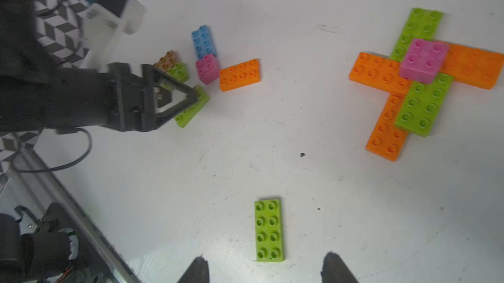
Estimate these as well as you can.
Q: To set a sponge in the same half of the image as the half-built pinwheel located at (424, 60), should the robot put it in the left or right half?
A: right
Q: To stop the lone lime brick located at (269, 230) from being pushed sideways into the half-built pinwheel located at (424, 60), which side of the lone lime brick located at (269, 230) should a stopper go on, left or right, as the camera sees it?
A: right
